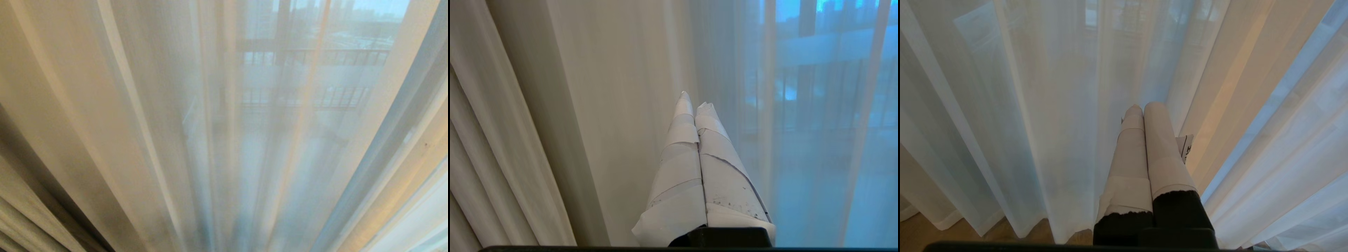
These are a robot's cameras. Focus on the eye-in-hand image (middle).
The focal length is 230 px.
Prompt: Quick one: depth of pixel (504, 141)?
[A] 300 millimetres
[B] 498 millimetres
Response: [B]

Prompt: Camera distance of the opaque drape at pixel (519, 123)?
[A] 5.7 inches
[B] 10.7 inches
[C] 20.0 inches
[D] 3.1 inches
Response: [C]

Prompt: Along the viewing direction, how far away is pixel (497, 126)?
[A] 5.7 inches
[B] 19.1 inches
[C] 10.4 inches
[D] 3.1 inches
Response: [B]

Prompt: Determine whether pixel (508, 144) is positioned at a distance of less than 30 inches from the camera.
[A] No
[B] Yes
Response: [B]

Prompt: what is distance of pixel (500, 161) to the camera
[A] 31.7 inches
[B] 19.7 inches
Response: [B]

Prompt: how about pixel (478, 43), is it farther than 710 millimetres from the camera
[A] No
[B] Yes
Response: [A]

